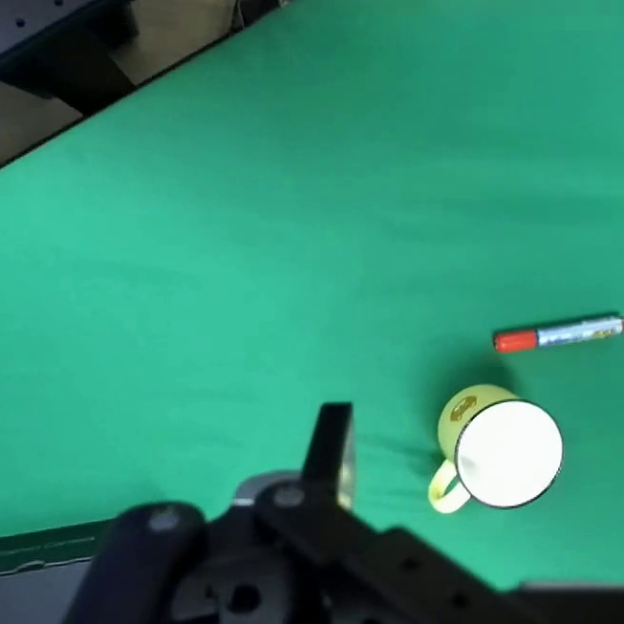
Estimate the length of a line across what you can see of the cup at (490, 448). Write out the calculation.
True size ~ 10.3 cm
Endpoints: (441, 448), (561, 448)
Apparent size = 561 - 441 = 120 px
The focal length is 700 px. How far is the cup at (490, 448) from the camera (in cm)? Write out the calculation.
Distance = focal length * true size / apparent size = 700 * 10.3 / 120 = 60.1 cm
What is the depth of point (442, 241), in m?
0.626
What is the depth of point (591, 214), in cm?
65.0
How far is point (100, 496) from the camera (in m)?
0.610
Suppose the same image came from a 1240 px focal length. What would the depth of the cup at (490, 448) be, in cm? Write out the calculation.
Distance = focal length * true size / apparent size = 1240 * 10.3 / 120 = 106.4 cm
